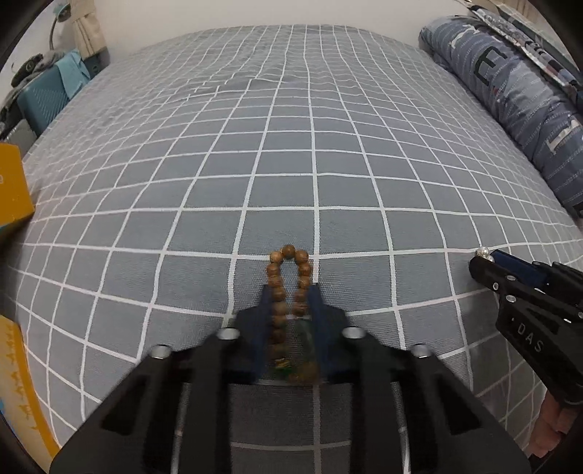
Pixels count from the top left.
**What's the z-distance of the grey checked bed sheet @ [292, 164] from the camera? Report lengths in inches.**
About 7.2 in

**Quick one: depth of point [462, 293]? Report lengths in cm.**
About 11.8 cm

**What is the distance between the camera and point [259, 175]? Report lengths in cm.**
About 17.4 cm

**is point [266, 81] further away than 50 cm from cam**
No

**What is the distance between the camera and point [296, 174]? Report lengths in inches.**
About 6.9 in

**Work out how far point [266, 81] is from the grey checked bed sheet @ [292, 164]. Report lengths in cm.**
About 24.8 cm

